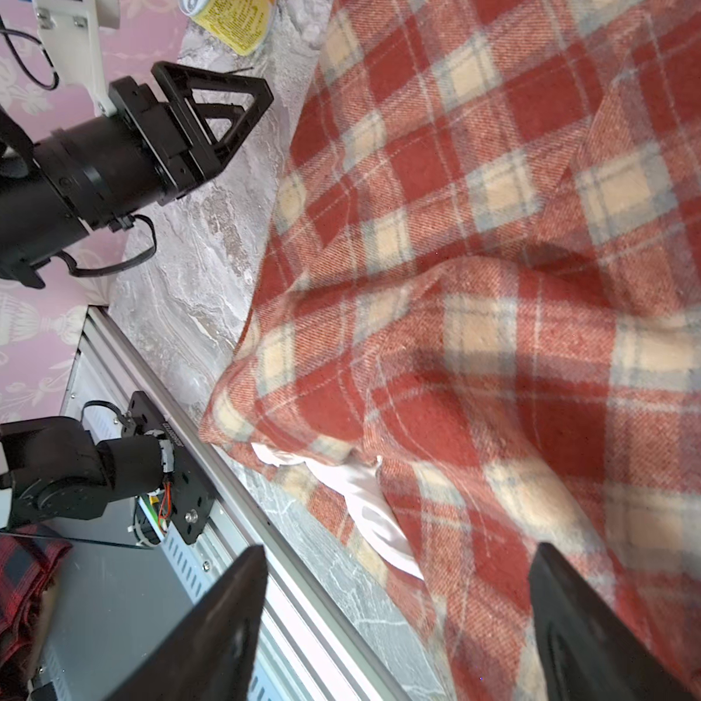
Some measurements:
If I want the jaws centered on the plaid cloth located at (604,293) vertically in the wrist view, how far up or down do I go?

Go 1.0 cm up.

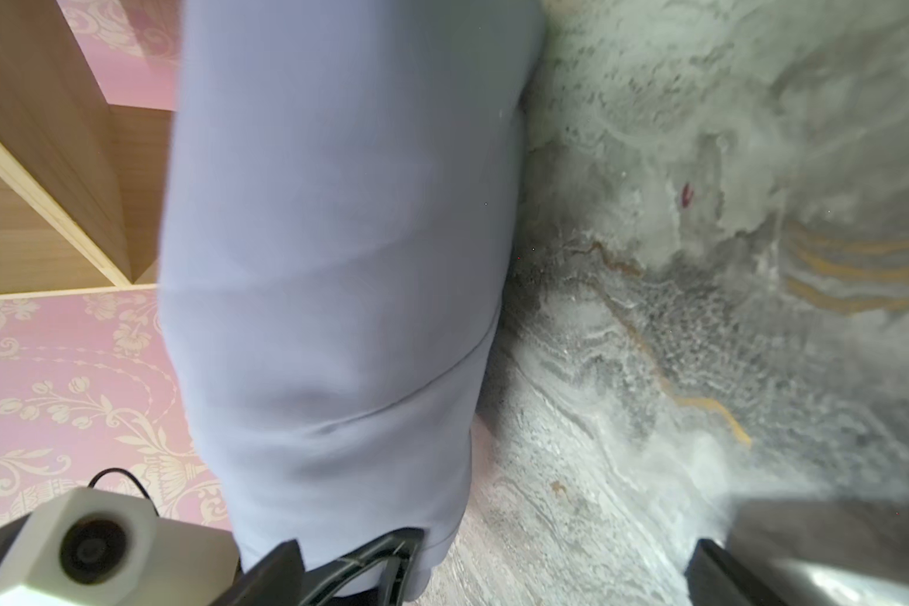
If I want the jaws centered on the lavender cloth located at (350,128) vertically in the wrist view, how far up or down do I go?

Go 8.8 cm up.

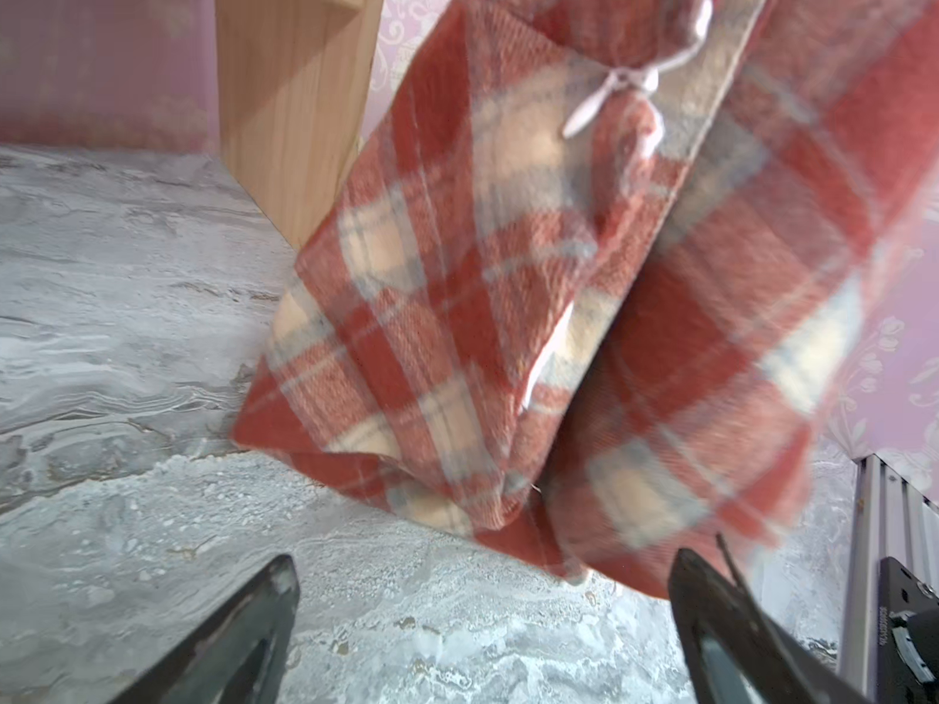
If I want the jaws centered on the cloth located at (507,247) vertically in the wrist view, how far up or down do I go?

Go 5.5 cm up.

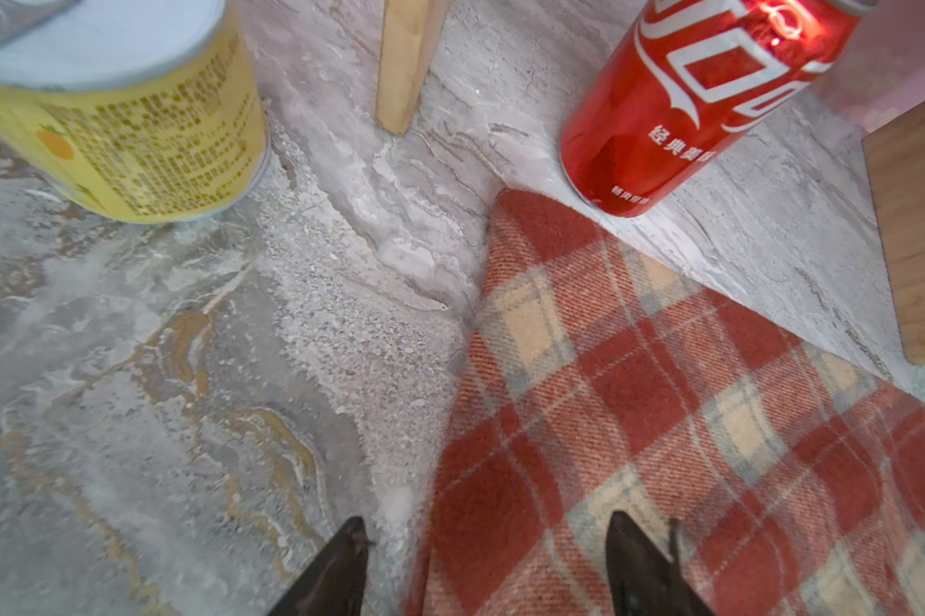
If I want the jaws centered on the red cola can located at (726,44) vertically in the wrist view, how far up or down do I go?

Go 10.6 cm up.

